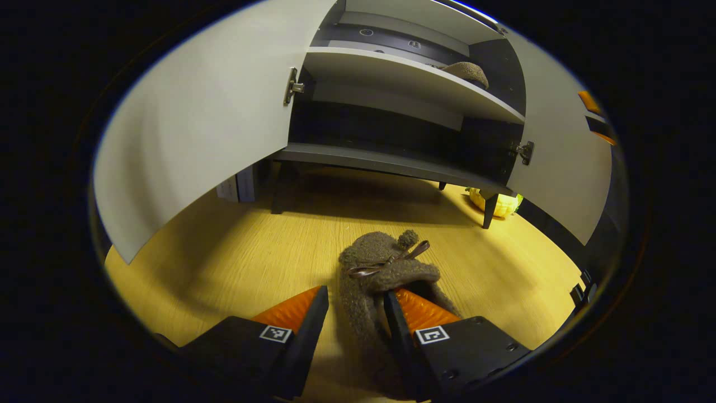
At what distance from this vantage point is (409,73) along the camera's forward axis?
0.751ft

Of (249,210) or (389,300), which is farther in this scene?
(249,210)

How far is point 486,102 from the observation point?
22.7 centimetres

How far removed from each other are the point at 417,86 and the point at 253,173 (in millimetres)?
397

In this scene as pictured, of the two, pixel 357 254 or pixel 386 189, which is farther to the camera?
pixel 386 189

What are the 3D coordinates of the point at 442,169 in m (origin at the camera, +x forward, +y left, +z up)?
(0.302, -0.159, 0.076)

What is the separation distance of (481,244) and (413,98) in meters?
0.471

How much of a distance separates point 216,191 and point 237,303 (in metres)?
0.308

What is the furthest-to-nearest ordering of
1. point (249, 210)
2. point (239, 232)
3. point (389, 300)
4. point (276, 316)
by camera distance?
1. point (249, 210)
2. point (239, 232)
3. point (389, 300)
4. point (276, 316)

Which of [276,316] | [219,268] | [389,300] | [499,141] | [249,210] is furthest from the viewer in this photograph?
[499,141]

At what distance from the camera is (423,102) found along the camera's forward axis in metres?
0.426

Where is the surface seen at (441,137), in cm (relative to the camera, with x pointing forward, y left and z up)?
(49.2, -26.9, 24.7)

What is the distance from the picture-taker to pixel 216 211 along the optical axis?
0.251 meters

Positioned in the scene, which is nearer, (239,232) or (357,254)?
(357,254)

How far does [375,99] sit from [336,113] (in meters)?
0.121

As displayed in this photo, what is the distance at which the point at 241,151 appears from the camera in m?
0.121

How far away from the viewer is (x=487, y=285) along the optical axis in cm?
19.8

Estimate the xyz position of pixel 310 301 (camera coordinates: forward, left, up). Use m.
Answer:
(0.110, 0.034, -0.079)

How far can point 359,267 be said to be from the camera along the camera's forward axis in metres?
0.148

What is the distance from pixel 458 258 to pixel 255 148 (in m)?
0.334

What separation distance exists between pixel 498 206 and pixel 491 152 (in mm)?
176

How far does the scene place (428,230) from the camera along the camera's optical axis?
1.056ft

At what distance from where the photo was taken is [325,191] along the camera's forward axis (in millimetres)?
392
